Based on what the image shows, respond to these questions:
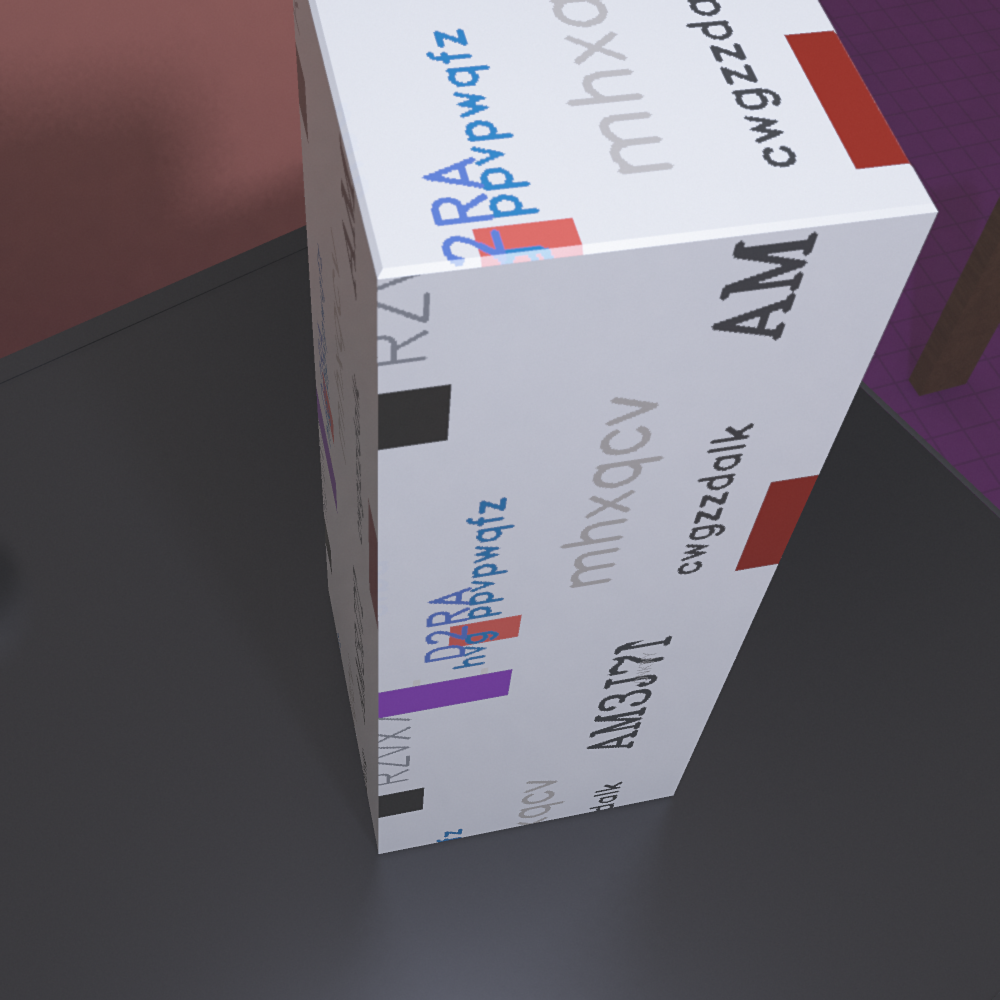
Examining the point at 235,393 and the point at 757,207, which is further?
the point at 235,393

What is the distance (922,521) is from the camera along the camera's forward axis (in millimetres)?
380

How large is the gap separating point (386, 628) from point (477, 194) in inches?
3.39

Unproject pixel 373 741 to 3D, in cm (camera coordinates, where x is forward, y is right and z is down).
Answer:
(27.8, -2.5, 4.9)

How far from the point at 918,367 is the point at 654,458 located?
1804mm

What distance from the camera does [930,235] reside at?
211.8 centimetres

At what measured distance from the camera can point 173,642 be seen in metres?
0.343

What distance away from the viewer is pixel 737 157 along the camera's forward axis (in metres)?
0.175

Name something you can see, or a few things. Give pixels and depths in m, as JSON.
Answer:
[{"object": "box", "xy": [575, 370], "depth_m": 0.182}]

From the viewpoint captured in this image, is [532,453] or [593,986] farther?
[593,986]

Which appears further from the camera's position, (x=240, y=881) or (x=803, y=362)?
(x=240, y=881)

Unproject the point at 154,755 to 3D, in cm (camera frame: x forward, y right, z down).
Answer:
(32.6, -8.2, 6.0)

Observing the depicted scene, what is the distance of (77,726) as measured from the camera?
12.92 inches

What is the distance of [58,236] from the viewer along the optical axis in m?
0.731

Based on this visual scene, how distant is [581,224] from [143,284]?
656 mm

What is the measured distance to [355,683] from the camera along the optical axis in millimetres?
305

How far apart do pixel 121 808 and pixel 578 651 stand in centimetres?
12.8

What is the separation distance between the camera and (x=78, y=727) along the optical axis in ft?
1.077
